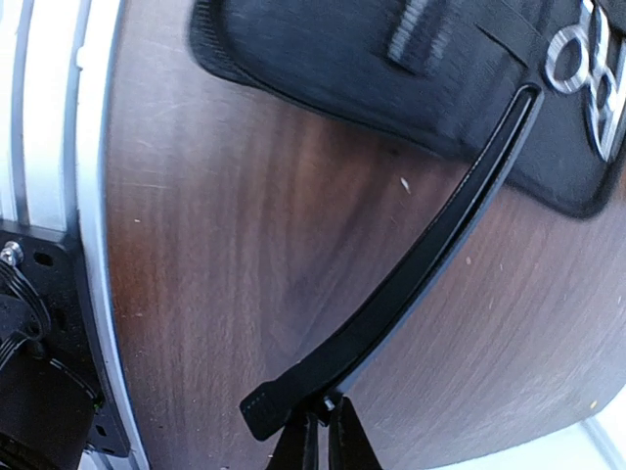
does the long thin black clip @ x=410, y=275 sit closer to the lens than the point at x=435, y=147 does Yes.
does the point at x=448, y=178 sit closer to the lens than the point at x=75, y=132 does No.
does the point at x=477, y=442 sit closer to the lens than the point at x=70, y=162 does No.
